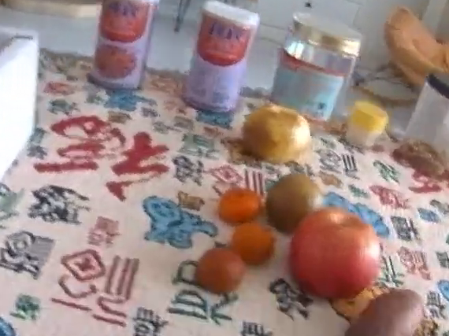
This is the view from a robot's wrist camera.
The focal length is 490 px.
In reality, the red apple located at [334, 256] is 6.4 centimetres wide.
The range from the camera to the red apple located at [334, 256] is 32.0 centimetres.
